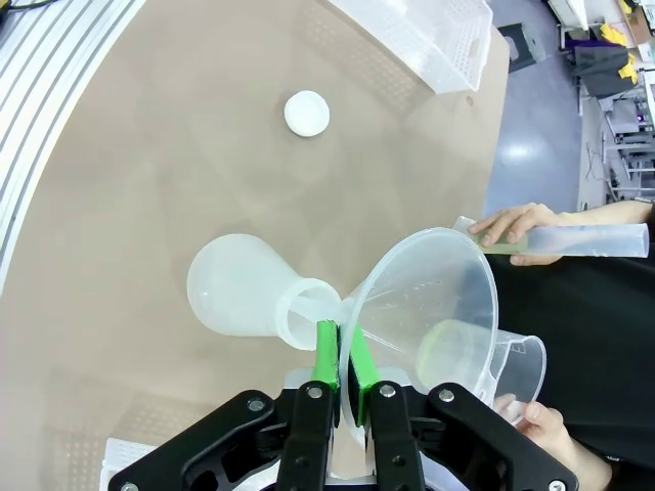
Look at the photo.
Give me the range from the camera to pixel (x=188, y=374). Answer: The distance from the camera to pixel (x=188, y=374) is 35.1 centimetres.
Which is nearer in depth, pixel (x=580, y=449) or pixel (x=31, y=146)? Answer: Comparing pixel (x=580, y=449) and pixel (x=31, y=146), the smaller distance from the camera belongs to pixel (x=31, y=146).
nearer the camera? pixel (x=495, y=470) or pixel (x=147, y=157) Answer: The nearer to the camera, of pixel (x=495, y=470) and pixel (x=147, y=157), is pixel (x=495, y=470).
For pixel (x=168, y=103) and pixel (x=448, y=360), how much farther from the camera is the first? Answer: How much farther pixel (x=168, y=103) is than pixel (x=448, y=360) from the camera: 13.1 centimetres.
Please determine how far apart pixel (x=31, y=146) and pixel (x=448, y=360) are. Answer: Straight-line distance, pixel (x=31, y=146) to pixel (x=448, y=360): 38.7 centimetres.
